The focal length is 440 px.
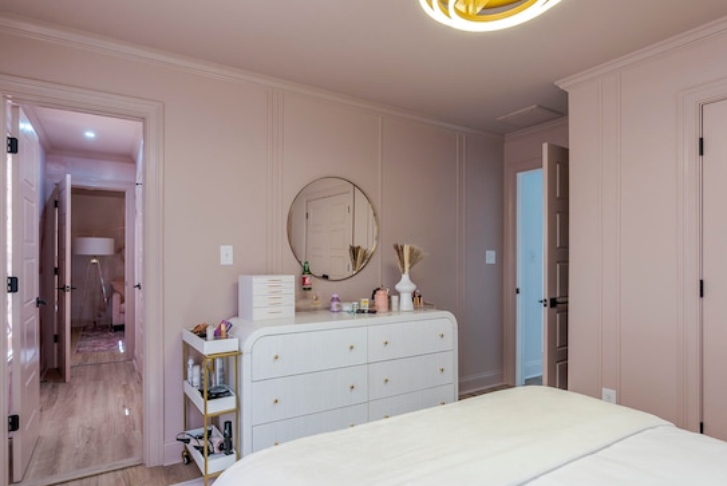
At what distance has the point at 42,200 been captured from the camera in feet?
14.3

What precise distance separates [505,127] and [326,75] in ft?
6.43

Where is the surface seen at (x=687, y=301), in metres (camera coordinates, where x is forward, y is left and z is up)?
(2.55, -1.78, -0.33)

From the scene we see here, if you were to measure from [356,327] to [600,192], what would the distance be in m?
1.80

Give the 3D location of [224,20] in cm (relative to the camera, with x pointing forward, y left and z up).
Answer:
(226, 72, 113)

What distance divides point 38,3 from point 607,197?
3.31 m

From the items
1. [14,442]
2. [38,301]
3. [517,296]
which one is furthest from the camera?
[517,296]

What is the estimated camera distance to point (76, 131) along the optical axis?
13.6 ft

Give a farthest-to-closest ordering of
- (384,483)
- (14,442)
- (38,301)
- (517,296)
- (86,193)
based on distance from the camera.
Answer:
1. (86,193)
2. (517,296)
3. (38,301)
4. (14,442)
5. (384,483)

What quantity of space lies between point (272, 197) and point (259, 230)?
0.25m

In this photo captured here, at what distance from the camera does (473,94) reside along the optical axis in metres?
3.34

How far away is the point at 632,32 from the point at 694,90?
0.47m

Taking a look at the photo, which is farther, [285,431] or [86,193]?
[86,193]

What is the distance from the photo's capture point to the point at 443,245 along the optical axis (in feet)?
13.0

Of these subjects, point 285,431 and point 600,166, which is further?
point 600,166

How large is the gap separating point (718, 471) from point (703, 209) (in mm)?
1757

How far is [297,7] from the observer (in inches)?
85.1

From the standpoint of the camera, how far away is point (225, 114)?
9.25ft

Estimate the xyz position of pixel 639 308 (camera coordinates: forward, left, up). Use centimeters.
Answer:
(275, -164, -40)

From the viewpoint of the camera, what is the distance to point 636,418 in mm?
1591

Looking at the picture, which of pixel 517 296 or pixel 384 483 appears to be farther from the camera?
pixel 517 296

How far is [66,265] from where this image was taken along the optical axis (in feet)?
13.6

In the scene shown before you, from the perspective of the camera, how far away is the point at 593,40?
259cm
